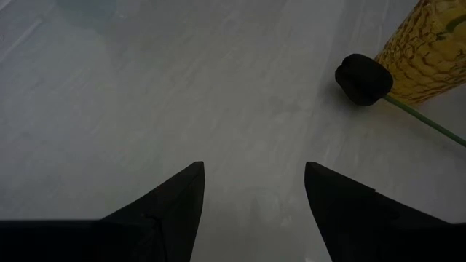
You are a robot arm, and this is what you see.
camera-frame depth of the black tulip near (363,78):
7.3 inches.
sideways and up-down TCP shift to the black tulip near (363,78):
Right 3.6 inches, up 1.3 inches.
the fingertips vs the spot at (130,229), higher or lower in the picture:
Higher.
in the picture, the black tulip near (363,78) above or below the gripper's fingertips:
Above.
